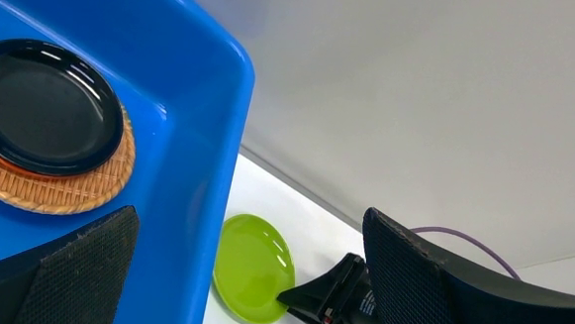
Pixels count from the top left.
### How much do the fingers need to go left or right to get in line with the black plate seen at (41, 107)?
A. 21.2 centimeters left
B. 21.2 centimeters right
A

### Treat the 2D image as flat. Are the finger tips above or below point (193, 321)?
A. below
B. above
B

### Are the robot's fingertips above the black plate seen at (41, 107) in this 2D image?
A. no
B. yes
A

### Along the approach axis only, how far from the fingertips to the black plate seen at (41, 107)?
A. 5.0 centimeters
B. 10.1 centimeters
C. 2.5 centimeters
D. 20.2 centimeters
D

